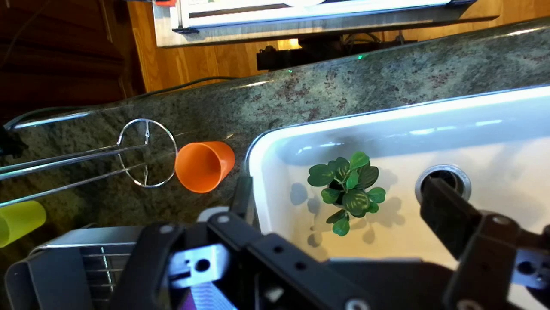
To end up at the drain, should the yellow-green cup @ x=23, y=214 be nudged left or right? right
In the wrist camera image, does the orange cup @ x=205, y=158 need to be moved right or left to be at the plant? right
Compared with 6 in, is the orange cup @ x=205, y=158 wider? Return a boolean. false
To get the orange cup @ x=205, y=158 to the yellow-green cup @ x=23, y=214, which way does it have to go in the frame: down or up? down
